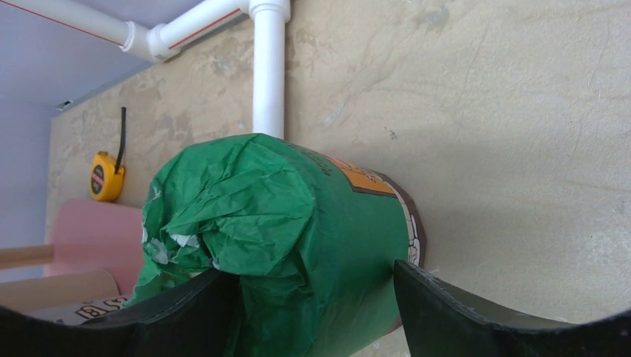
Rotate the picture 270 degrees clockwise. Does the green roll seen at (266,211) end up above or below the yellow tape measure seen at (108,170)? -> above
To slide the yellow tape measure seen at (108,170) toward the green roll seen at (266,211), which way do I push it, left or right, from the camera's view? -> right
